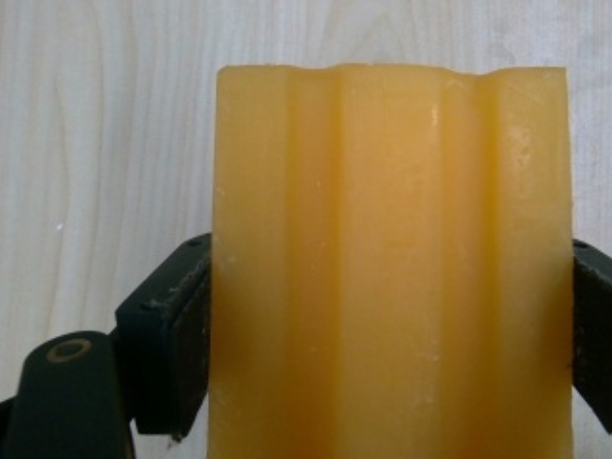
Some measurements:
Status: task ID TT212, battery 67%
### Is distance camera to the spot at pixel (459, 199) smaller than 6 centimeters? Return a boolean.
False

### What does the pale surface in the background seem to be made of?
Light wood, or a wood-look material.

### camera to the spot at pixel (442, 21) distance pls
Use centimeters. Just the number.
16.5

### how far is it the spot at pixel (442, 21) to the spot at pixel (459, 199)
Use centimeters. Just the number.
12.7

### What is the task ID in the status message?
TT212

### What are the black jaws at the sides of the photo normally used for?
They are normally used for gripping and holding objects.

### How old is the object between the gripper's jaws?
I can't tell its age from the photo.

